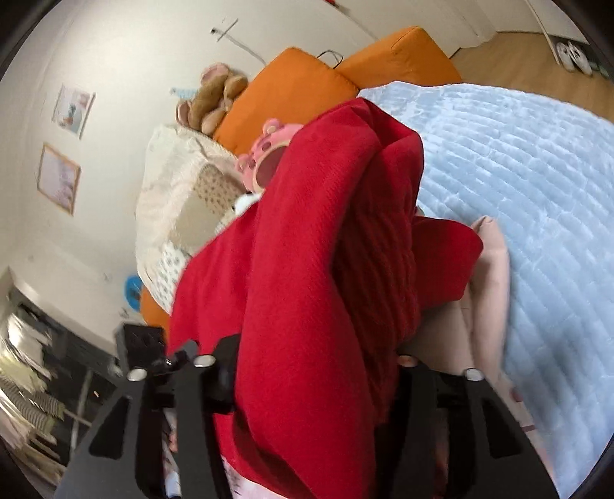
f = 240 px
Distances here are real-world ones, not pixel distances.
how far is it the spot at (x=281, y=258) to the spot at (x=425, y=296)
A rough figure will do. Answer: The spot at (x=281, y=258) and the spot at (x=425, y=296) sit about 3 inches from each other.
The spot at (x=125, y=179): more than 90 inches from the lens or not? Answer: No
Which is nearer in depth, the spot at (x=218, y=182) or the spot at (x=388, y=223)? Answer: Depth-wise, of the spot at (x=218, y=182) and the spot at (x=388, y=223), the nearer is the spot at (x=388, y=223).
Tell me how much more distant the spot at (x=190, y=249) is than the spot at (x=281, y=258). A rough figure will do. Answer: In this image, the spot at (x=190, y=249) is behind the spot at (x=281, y=258) by roughly 34 inches.
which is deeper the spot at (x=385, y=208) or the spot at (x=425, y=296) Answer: From the camera's viewpoint, the farther of the spot at (x=385, y=208) and the spot at (x=425, y=296) is the spot at (x=425, y=296).
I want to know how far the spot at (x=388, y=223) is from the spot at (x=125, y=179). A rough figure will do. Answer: The distance separating the spot at (x=388, y=223) and the spot at (x=125, y=179) is roughly 63 inches.
